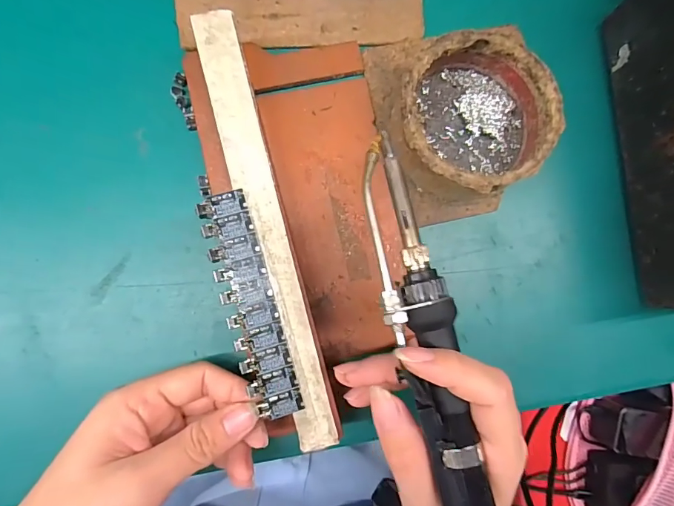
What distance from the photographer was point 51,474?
178mm

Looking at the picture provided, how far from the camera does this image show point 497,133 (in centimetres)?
24.4

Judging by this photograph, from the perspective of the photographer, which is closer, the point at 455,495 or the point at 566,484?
the point at 455,495

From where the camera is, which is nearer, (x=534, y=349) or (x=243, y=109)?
(x=243, y=109)

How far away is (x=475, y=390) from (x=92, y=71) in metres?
0.265

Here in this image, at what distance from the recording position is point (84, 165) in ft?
0.809

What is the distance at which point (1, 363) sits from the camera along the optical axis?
233mm

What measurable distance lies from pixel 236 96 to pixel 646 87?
0.221 m

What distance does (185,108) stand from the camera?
0.243m

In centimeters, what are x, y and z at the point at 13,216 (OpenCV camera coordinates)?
(-18.0, -2.1, 24.3)

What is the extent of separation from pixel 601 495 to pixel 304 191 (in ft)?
1.693

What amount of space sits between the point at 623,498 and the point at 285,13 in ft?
1.900

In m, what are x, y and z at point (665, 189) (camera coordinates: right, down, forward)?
(0.177, -0.034, 0.220)

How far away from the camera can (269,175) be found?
21.0 centimetres

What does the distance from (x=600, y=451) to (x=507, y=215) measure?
1.406ft

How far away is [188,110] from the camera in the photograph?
24.4 centimetres

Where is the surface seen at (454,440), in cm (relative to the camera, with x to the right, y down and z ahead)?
(4.9, 7.8, 17.3)

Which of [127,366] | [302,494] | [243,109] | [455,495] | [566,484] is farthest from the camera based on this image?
[566,484]

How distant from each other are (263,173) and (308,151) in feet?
0.140

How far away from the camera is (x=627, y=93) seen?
240 millimetres

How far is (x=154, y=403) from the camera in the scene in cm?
19.8

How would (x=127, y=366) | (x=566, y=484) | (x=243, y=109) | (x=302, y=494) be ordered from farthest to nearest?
(x=566, y=484) → (x=302, y=494) → (x=127, y=366) → (x=243, y=109)

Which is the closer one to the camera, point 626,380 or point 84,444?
point 84,444
